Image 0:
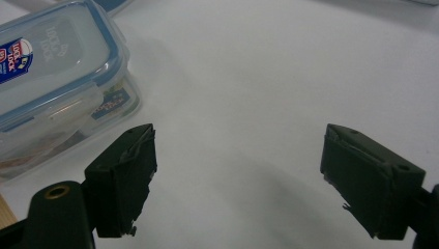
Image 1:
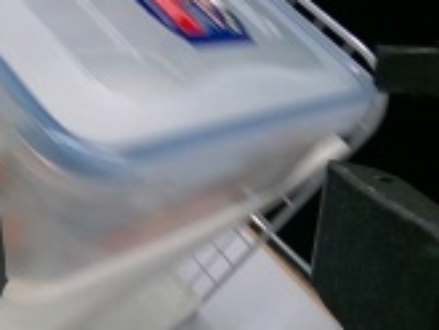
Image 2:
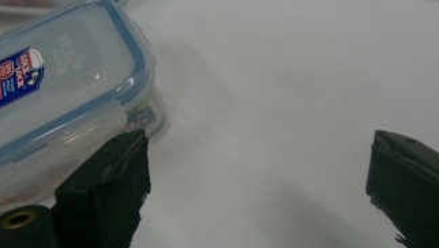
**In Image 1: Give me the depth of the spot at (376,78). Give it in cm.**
31.7 cm

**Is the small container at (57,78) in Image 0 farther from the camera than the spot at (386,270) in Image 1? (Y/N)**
Y

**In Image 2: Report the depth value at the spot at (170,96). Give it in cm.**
19.4 cm

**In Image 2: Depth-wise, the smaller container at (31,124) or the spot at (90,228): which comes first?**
the spot at (90,228)

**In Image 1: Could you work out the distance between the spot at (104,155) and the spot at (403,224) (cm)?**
8.8 cm

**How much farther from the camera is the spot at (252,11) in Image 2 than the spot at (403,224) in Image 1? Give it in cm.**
13.3 cm

